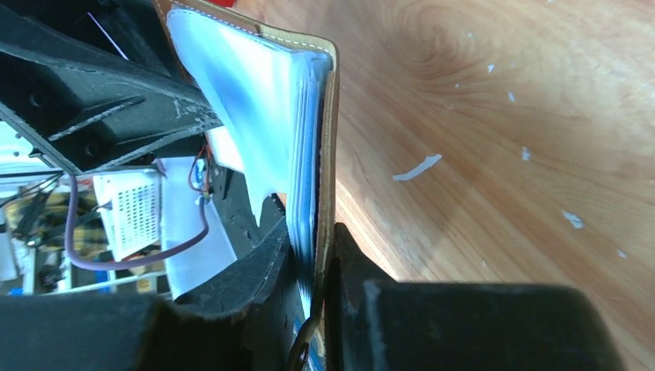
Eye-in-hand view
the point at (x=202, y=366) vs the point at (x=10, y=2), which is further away The point at (x=10, y=2)
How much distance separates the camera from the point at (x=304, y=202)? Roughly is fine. 4 inches
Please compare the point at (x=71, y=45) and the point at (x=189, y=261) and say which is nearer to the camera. The point at (x=71, y=45)
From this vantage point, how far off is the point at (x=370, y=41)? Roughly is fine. 8 inches
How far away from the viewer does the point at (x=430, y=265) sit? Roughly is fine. 7 inches
